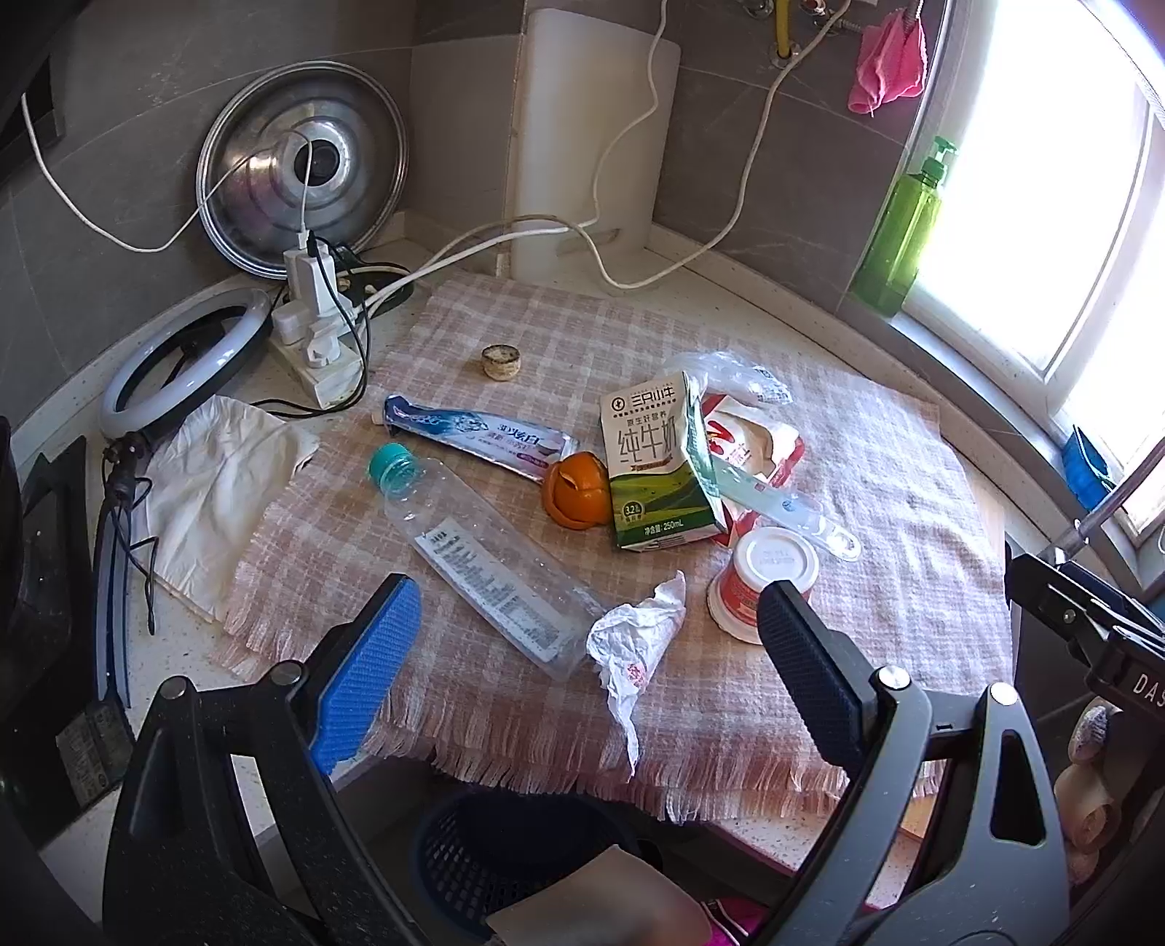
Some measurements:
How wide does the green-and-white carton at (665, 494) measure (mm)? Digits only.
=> 65
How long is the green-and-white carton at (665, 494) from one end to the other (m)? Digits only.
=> 0.106
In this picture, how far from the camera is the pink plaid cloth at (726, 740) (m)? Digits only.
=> 0.213
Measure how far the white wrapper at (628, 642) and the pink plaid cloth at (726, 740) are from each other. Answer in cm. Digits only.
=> 9.1
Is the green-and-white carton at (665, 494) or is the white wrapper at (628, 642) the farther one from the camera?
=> green-and-white carton
